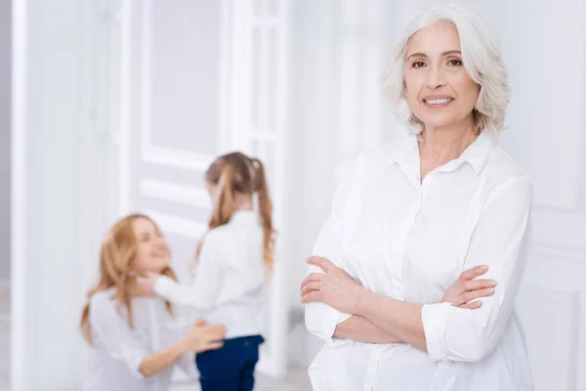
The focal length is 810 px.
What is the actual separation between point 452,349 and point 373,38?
2.41m

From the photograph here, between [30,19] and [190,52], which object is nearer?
[30,19]

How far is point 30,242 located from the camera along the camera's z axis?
380 cm

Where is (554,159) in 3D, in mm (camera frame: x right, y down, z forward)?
(928, -127, 2893)

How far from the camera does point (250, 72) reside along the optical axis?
408 centimetres

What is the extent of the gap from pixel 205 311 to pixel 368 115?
1255mm

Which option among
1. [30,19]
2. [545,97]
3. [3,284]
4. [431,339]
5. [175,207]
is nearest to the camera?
[431,339]

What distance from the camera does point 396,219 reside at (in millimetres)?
1806

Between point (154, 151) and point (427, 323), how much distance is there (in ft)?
9.94

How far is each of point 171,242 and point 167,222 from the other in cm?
21

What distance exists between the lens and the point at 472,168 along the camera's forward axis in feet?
5.82

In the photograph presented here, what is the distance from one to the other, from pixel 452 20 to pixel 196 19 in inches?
117

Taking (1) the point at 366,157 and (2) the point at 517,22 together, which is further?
(2) the point at 517,22

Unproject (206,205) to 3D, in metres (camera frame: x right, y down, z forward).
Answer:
(-0.45, 0.05, 4.23)

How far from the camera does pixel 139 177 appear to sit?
4.53 meters

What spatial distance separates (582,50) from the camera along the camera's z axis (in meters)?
2.80

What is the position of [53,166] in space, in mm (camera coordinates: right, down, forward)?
(-1135, -136, 3852)

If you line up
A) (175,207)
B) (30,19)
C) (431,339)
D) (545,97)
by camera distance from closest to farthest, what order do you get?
(431,339), (545,97), (30,19), (175,207)

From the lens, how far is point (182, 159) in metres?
4.37

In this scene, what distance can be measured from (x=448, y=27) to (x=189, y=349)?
1910 millimetres

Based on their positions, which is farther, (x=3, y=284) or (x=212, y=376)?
(x=3, y=284)

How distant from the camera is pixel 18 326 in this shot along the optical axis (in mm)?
3820

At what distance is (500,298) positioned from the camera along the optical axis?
65.1 inches
